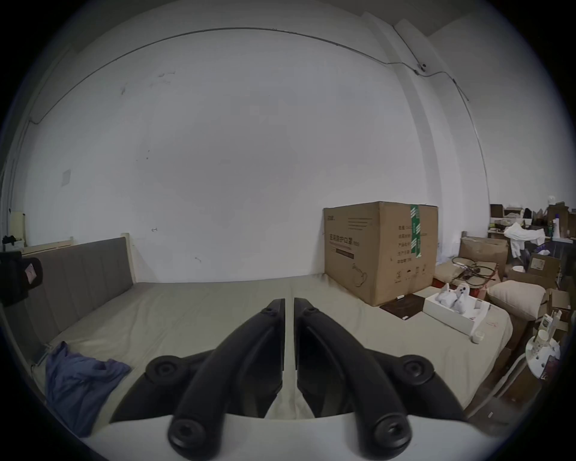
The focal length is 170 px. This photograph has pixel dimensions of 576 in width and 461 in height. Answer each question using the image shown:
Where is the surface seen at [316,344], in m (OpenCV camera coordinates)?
(0.013, 0.053, 0.068)

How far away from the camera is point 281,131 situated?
3.770 feet

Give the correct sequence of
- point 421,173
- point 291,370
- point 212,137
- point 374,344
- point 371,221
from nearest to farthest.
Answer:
1. point 291,370
2. point 374,344
3. point 371,221
4. point 212,137
5. point 421,173

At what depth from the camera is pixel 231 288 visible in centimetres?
98.3

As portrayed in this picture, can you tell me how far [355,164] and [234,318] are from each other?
1404 mm

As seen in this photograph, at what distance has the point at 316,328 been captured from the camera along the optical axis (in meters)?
0.073

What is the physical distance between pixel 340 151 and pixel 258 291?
1220mm

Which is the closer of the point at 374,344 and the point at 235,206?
the point at 374,344

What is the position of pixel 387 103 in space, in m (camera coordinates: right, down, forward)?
(1.139, -1.454, 1.377)

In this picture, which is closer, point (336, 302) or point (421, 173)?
point (336, 302)

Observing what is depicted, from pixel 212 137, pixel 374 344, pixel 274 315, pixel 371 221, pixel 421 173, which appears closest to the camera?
pixel 274 315

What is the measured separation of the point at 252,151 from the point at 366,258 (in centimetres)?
100.7

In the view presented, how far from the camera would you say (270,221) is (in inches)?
46.24

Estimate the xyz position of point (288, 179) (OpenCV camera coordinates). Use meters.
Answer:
(0.004, -0.364, 1.185)

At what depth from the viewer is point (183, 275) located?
104.8cm

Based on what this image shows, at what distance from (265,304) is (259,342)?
79.4 centimetres

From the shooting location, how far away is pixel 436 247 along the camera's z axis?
77.2 centimetres

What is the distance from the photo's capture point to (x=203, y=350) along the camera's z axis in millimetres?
427

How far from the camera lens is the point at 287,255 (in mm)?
1217

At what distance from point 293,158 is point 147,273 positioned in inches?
55.51

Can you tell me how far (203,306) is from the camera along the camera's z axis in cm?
73.1

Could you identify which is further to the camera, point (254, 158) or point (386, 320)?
point (254, 158)

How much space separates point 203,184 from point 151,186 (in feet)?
1.379
